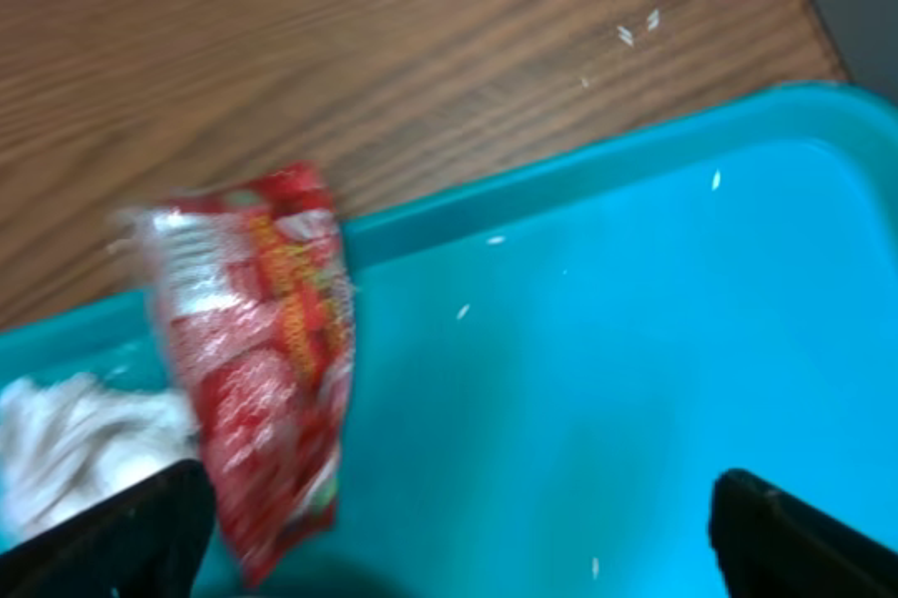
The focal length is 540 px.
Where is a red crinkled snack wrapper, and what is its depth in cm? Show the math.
Pixel: (238, 243)
Endpoints: (224, 190), (314, 531)
Size in pixels = sqrt((314 - 224)^2 + (531 - 190)^2) = 353 px
True size: about 12.0 cm
Depth = focal length * true size / size in pixels = 540 * 12.0 / 353 = 18.4 cm
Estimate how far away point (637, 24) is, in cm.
22.0
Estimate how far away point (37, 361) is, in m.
0.202
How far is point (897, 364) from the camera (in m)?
0.206
